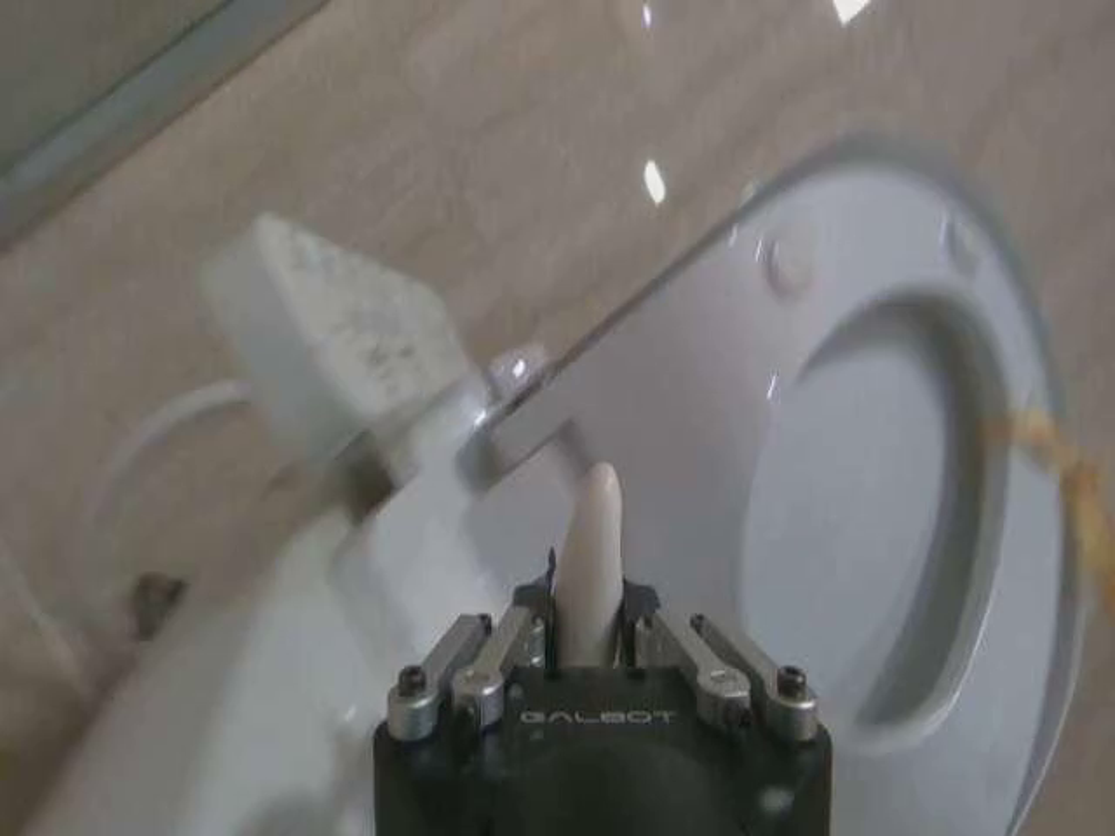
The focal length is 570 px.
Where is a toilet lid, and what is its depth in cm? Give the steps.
Location: (779, 474)
Endpoints: (679, 263), (1067, 699)
Size in pixels = √((1067 − 679)² + (699 − 263)²) = 584 px
True size ≈ 40.8 cm
Depth = focal length × true size / size in pixels = 570 × 40.8 / 584 = 39.8 cm
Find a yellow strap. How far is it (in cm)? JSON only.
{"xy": [1032, 427], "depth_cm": 46.4}
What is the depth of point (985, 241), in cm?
49.3
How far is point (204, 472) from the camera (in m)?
0.601
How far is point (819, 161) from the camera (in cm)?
40.0
